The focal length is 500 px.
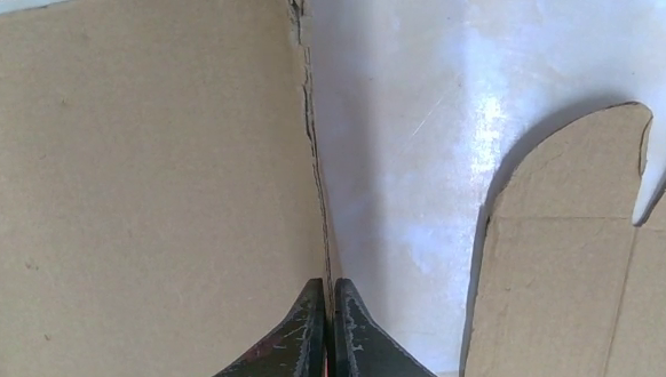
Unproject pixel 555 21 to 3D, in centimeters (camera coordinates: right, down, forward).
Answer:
(6.5, -4.9, 14.5)

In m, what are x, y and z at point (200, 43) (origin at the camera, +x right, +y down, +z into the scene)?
(-0.040, -0.044, 0.155)

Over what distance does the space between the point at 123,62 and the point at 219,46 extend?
1.22 inches

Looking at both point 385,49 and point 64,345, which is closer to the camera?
point 385,49

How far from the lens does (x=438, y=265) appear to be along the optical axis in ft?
0.544

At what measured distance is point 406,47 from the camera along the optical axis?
0.150 m

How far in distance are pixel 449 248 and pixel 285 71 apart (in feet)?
0.256

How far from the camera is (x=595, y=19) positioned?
0.473 feet

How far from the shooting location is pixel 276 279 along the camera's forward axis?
0.563 ft

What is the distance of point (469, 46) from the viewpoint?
0.149m

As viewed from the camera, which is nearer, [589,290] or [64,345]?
[589,290]

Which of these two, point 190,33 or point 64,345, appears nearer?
point 190,33

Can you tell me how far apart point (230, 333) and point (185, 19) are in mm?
107

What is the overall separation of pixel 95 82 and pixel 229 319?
9.1 centimetres

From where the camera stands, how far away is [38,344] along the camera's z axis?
0.609ft

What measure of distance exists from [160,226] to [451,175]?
3.90 inches

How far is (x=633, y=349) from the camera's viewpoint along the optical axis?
6.51 inches

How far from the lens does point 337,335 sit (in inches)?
3.89

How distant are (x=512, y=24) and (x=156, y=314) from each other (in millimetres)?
153

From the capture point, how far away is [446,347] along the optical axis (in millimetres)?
173

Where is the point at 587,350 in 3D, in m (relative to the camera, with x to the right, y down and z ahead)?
(0.089, 0.057, 0.167)
